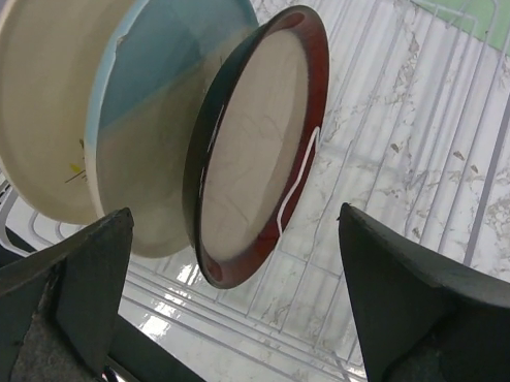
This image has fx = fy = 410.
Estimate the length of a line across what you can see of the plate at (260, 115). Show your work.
Real span ~ 17.1 cm
Edge pixels: (209, 282), (296, 6)
Span in pixels = sqrt((296 - 209)**2 + (282 - 6)**2) = 289 px
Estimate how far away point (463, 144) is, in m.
0.402
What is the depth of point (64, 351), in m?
0.093
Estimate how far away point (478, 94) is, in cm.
41.6
